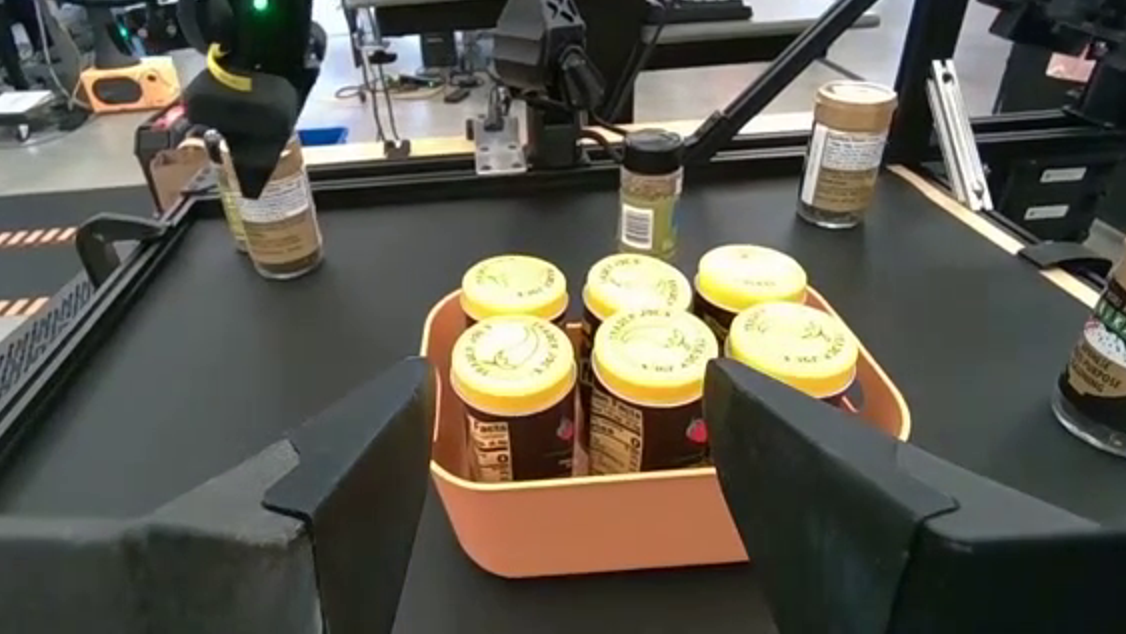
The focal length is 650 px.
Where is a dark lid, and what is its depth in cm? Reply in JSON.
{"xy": [653, 145], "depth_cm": 46.6}
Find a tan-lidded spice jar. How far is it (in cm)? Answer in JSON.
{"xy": [515, 353], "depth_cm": 25.9}
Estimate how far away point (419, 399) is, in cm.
8.9
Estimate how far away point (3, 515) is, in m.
0.340
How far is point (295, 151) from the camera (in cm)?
49.8
